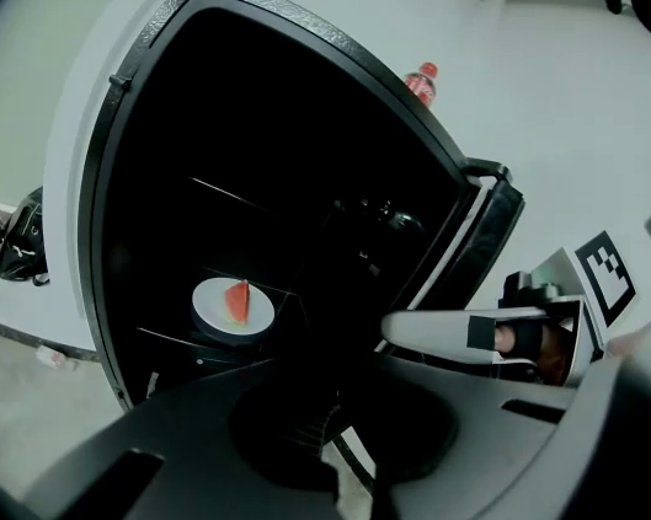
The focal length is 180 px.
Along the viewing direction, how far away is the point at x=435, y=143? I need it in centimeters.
About 15.6 centimetres
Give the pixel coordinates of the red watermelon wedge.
x=238, y=301
